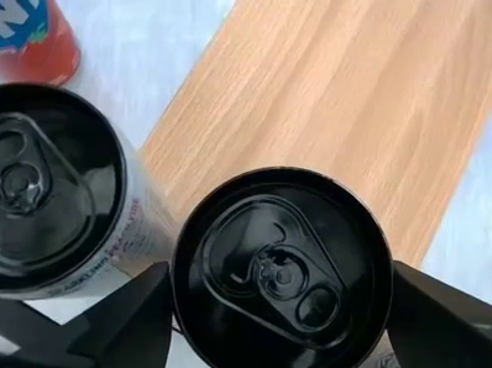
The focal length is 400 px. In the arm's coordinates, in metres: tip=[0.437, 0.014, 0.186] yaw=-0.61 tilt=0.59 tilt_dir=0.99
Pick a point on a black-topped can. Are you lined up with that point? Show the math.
Black-topped can: at (282, 278)
Going straight down, the gripper lands at: (278, 287)
Error right in the image ≈ 0.000 m
Error up in the image ≈ 0.001 m
Image right, in the arm's axes = (cos(yaw), sin(yaw)) = (cos(-0.61), sin(-0.61)) = (0.820, -0.573)
Image up, in the arm's axes = (-sin(yaw), cos(yaw)) = (0.573, 0.820)
Move = error right × image right + error up × image up = 0.000 × (0.820, -0.573) + 0.001 × (0.573, 0.820) = (0.001, 0.001) m
Goal = tip + move = (0.437, 0.014) + (0.001, 0.001) = (0.438, 0.015) m
Distance to move = √(0.001² + 0.001²) = 0.001 m
Lined up (within 0.02 m)? 0.001 < 0.02, so yes
